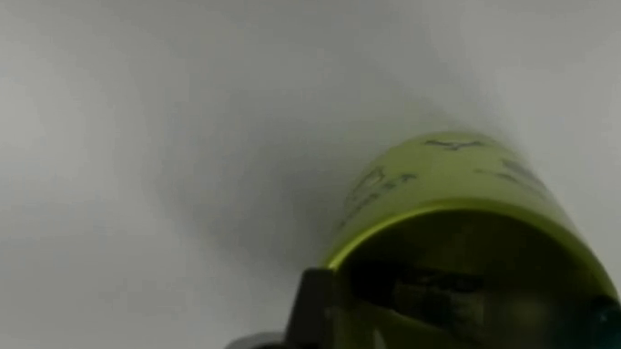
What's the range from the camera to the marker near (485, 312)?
17.5 centimetres
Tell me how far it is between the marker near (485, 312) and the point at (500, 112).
9.0 centimetres
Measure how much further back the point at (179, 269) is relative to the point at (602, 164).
4.0 centimetres
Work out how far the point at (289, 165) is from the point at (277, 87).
3.0 centimetres
